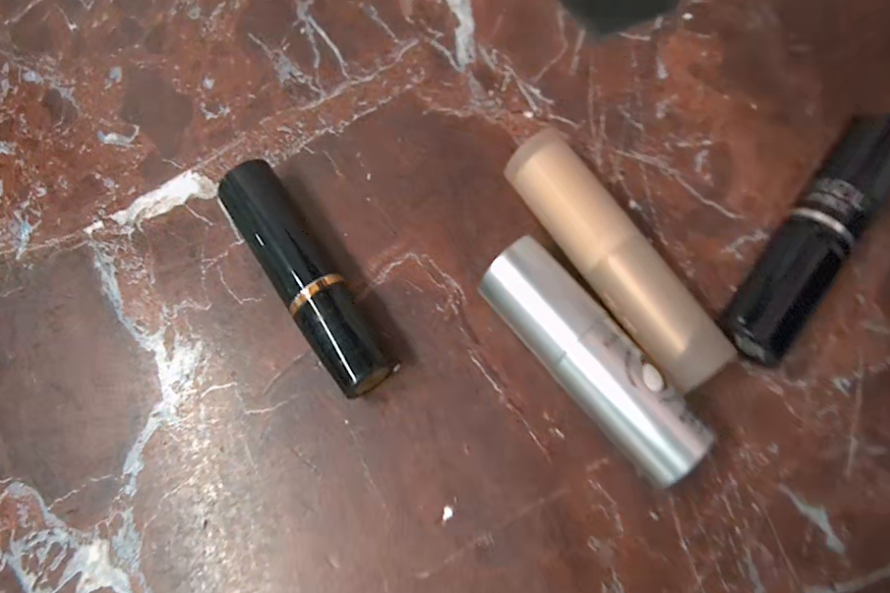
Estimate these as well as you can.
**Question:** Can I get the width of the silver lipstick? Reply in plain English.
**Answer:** About 2.2 cm.

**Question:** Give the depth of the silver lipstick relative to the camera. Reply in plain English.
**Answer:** Roughly 19.1 cm from the viewpoint.

